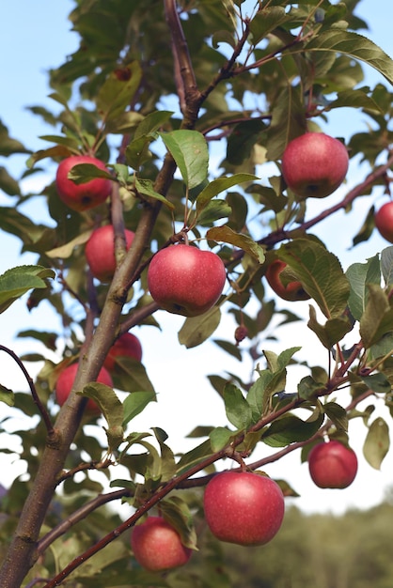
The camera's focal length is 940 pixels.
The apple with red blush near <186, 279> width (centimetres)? 7.2
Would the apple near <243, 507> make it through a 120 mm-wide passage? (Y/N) Y
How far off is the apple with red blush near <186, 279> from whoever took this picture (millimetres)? 883
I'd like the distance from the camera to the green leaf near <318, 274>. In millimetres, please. 830
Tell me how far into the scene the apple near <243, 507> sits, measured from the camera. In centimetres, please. 89.9
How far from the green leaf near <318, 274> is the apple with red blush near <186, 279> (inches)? 5.0
